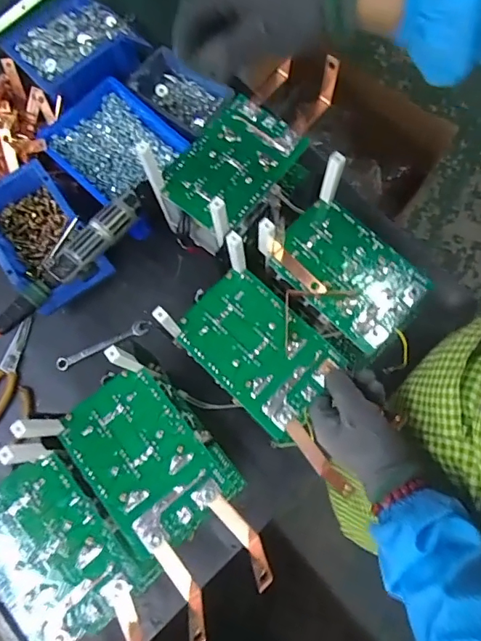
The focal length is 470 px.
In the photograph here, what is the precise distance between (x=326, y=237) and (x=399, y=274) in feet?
0.300

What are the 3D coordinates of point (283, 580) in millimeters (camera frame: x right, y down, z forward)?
(108, 644, 1198)

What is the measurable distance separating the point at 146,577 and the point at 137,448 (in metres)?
0.169

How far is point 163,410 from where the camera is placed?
50.0 centimetres

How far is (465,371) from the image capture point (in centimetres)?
44.9

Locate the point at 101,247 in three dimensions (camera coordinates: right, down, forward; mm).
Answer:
(-169, -90, 575)

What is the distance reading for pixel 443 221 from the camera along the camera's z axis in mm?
1432

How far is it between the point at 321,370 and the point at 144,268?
305 millimetres

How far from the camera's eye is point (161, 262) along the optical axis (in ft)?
2.179

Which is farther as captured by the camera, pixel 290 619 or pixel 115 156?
pixel 290 619

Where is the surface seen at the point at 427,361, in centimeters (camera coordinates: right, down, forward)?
(20.3, 4.4, 50.5)

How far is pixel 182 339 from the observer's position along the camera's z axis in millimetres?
513

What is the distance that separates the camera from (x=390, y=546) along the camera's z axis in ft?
1.240

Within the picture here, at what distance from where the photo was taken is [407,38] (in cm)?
34.3

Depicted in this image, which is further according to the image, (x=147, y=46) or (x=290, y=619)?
(x=290, y=619)

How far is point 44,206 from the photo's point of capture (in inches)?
26.21

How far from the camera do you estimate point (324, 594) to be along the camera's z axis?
1219 millimetres

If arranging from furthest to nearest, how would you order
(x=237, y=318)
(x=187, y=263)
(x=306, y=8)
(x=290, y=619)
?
(x=290, y=619), (x=187, y=263), (x=237, y=318), (x=306, y=8)

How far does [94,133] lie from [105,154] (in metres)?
0.035

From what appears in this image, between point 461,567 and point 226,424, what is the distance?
0.321 meters

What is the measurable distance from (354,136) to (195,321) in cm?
99.2

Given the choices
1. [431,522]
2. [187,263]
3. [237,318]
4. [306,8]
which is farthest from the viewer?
[187,263]
